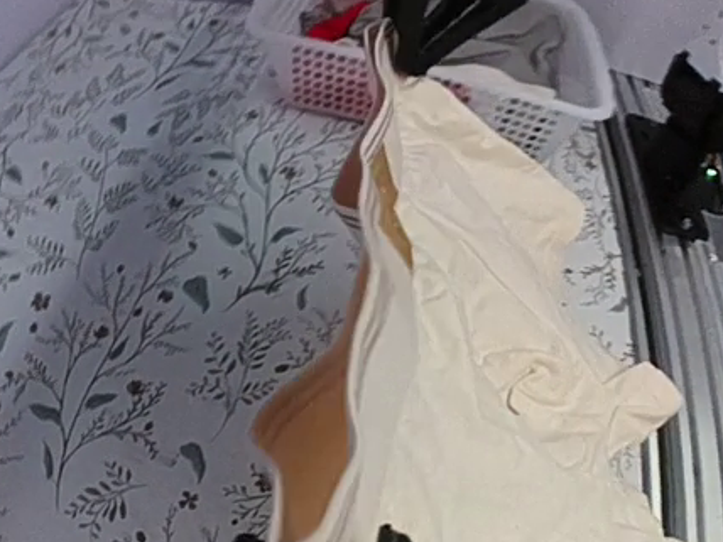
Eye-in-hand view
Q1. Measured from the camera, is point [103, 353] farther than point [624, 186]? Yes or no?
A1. no

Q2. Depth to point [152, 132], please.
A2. ~52.2 centimetres

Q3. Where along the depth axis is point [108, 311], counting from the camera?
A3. ~39.9 centimetres

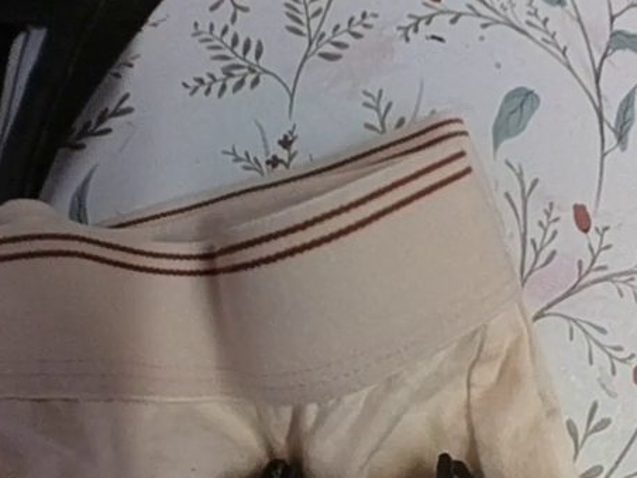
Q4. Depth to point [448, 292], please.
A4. ~9.7 centimetres

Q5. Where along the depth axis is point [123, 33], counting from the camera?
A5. ~9.3 centimetres

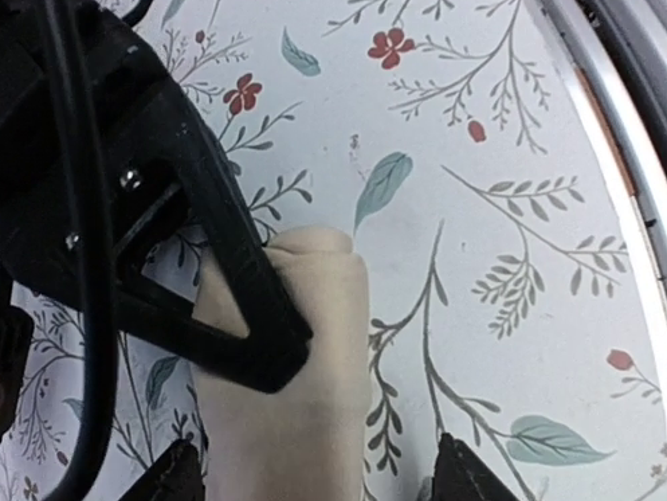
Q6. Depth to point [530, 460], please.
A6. ~12.0 centimetres

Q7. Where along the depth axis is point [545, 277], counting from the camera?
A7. ~13.0 centimetres

